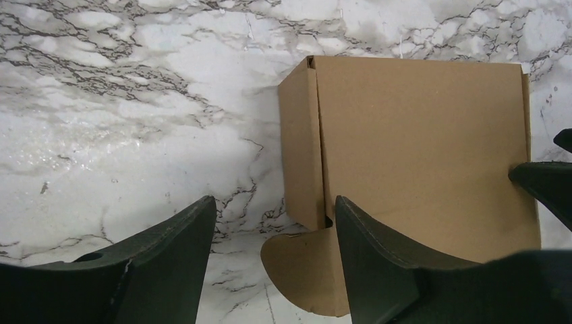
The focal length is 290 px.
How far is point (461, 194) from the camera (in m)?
0.19
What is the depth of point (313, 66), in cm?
15.7
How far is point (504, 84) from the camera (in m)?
0.21
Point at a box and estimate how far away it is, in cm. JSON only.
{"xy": [406, 134], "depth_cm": 17.6}
